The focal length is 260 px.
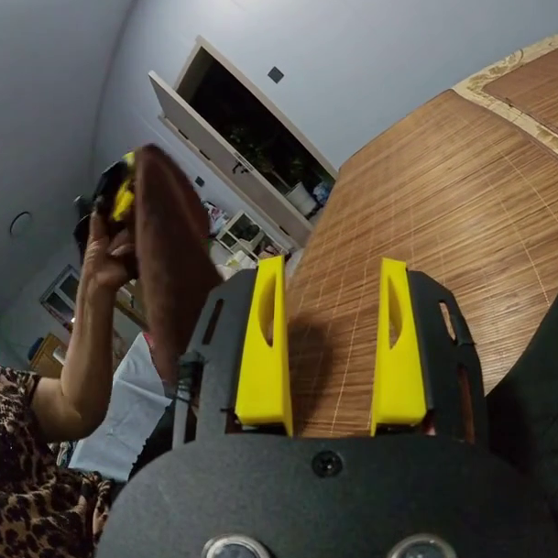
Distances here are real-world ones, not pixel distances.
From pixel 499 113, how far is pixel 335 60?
1.795 m

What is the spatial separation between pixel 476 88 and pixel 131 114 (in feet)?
13.574

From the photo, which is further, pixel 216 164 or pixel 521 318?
pixel 216 164

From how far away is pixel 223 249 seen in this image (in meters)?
3.532

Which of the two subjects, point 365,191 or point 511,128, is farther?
point 365,191

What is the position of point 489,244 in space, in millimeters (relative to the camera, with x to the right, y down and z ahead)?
(369, -62, 347)

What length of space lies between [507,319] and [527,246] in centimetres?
13.8

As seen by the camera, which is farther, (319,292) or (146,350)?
(146,350)

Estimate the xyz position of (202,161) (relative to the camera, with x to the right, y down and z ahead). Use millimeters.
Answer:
(-1077, -1525, 3182)

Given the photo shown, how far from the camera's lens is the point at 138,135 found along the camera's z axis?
10.739ft

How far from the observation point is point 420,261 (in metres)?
0.483

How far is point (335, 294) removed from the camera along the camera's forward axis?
0.676 meters

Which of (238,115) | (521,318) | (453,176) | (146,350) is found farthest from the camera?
(238,115)

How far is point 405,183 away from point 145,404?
5.760 ft

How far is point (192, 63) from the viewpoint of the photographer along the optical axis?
2.237 metres

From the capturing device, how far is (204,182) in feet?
11.384

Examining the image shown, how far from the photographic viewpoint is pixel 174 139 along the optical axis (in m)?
3.110

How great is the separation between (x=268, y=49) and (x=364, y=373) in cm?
272.5

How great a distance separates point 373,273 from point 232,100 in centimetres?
315.9

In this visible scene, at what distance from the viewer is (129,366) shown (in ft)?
5.221

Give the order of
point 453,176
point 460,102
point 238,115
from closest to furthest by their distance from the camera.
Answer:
point 453,176
point 460,102
point 238,115

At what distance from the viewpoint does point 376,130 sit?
79.58 inches

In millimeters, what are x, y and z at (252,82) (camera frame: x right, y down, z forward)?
(-369, -1973, 2171)
